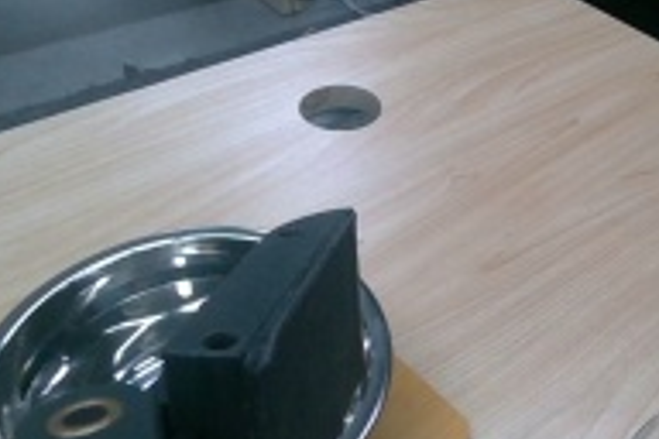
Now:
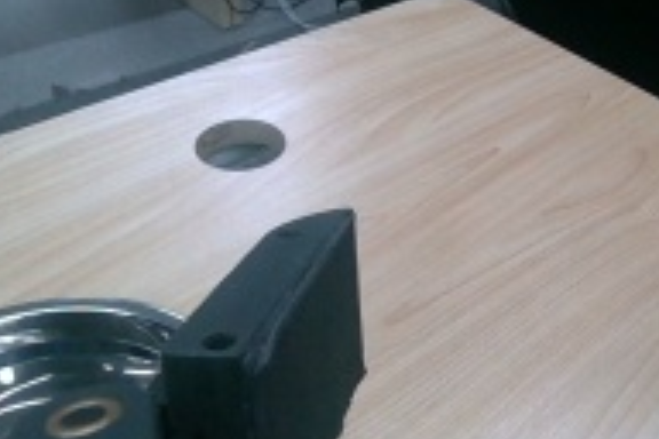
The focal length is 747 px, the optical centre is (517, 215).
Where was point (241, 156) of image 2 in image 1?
[341, 118]
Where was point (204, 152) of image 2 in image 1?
[306, 114]
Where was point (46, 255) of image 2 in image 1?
[175, 198]
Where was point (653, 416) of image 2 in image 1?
out of view
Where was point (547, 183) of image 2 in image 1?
[625, 152]
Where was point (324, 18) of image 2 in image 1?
[380, 6]
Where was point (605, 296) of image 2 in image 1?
out of view
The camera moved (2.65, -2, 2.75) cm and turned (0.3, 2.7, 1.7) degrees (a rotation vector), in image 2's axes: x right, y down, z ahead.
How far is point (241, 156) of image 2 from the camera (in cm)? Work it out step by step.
Same point in image 1: (341, 118)
Lens distortion: small
Corrected for the turn = (341, 118) rotated by (-0.3, -2.7, -1.7) degrees = (301, 127)
Disparity in x = 301 - 241 = 60 px
Pixels from centre = 301 - 517 = -216 px
Depth = (focal length * move right - pixels from centre * move ahead) / disparity = (747 * 2.65 - (-216) * 2.75) / 60 = (1979.55 - (-594)) / 60 = 2573.55 / 60 = 42.9 cm
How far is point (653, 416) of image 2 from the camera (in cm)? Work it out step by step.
Same point in image 1: out of view, so can't triangulate
Depth by eye: about 32.3 cm
